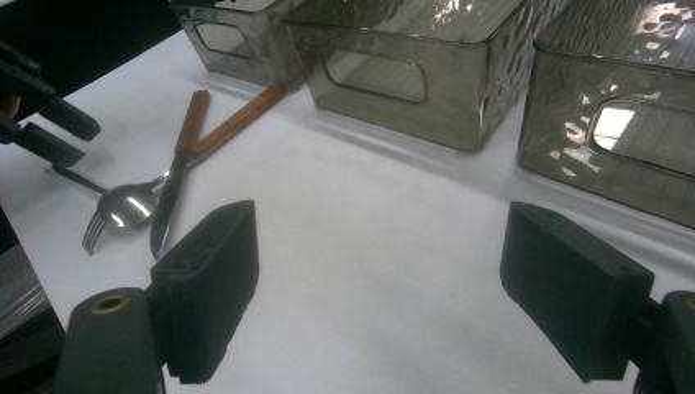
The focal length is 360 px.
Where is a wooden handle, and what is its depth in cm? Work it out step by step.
Position in the image: (233, 127)
Edges: (195, 155), (281, 88)
Apparent size = sqrt((281 - 195)^2 + (155 - 88)^2) = 109 px
True size ≈ 9.8 cm
Distance from the camera = focal length * true size / apparent size = 360 * 9.8 / 109 = 32.4 cm
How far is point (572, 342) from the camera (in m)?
0.07
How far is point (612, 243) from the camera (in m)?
0.17
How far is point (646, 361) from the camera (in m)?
0.06
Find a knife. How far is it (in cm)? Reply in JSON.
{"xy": [195, 151], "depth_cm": 29.1}
